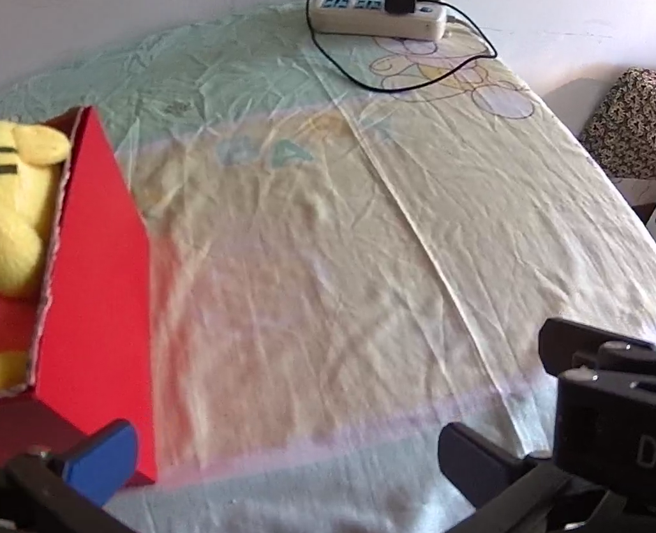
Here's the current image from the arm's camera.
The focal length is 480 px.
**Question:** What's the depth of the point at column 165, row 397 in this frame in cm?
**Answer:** Approximately 26.6 cm

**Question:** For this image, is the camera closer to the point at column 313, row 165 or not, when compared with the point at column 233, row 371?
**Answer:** No

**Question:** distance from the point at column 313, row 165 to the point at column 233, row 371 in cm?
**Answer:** Approximately 18.9 cm

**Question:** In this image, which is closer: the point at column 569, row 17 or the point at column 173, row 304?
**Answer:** The point at column 173, row 304

